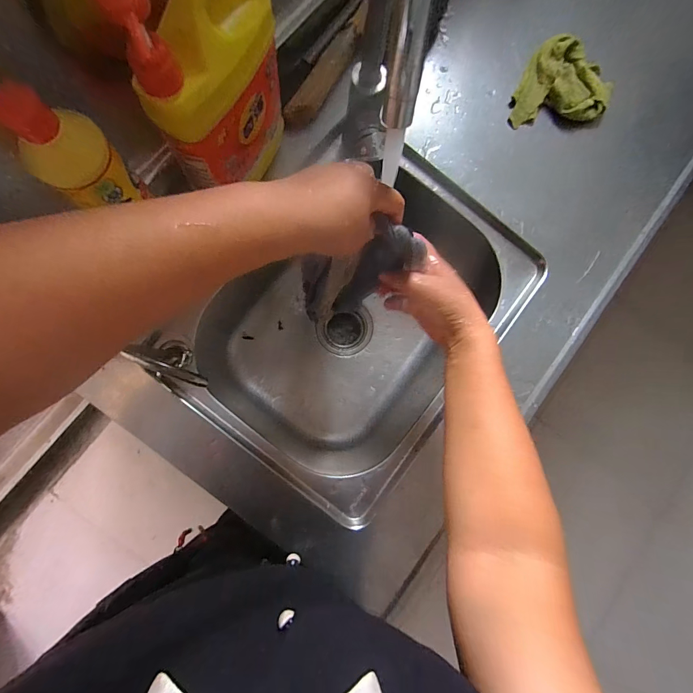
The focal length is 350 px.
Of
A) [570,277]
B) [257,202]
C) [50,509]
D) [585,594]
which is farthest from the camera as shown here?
[585,594]

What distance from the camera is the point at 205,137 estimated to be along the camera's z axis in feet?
1.037

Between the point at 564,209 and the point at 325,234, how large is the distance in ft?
1.567

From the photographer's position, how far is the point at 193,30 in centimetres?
26.5

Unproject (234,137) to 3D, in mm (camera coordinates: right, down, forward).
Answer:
(-114, -213, 355)

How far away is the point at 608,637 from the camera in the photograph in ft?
4.920

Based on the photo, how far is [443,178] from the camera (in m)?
0.518

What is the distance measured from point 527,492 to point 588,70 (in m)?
0.623

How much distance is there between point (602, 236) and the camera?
1.733 feet

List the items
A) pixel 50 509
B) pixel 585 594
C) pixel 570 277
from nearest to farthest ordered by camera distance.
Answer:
pixel 570 277, pixel 50 509, pixel 585 594

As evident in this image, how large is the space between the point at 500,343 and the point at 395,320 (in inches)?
8.52

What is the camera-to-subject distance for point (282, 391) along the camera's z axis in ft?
2.071

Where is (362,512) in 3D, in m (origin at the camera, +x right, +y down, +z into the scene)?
(0.021, 0.220, 0.460)

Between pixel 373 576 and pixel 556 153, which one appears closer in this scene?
pixel 373 576

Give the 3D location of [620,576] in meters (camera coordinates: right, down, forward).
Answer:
(1.181, 0.991, 1.501)

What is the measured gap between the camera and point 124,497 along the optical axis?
3.732ft

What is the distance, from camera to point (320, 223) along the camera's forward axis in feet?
0.738

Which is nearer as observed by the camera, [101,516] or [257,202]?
[257,202]

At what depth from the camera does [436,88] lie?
52.0 cm

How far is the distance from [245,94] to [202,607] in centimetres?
42.1

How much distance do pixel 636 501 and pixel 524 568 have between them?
1.700m

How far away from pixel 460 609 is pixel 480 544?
47mm
